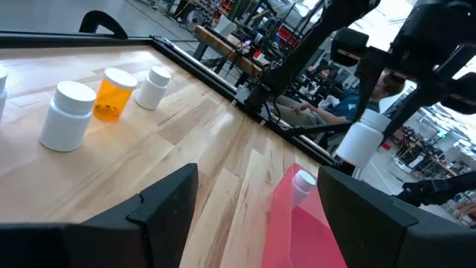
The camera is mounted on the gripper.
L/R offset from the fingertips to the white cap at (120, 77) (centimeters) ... 17.6 to the left
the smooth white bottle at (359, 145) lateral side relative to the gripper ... right
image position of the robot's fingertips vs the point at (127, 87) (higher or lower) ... lower
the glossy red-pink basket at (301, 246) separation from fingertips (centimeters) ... 32.1
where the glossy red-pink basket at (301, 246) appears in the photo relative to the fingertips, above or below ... below
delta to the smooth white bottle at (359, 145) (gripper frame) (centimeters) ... 14.0 to the right; 5.9 down; 18.4 forward
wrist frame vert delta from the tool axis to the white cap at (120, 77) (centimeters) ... 1.8 up
